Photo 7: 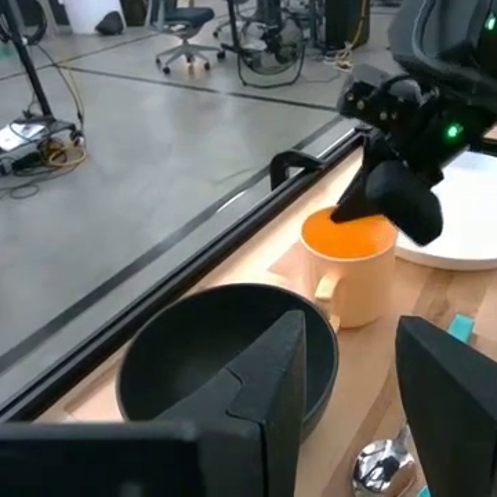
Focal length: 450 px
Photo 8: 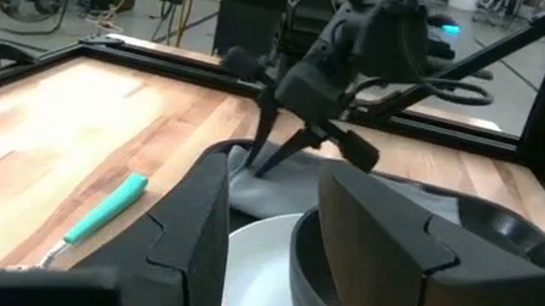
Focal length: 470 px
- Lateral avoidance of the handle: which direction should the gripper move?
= right
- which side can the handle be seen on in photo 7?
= right
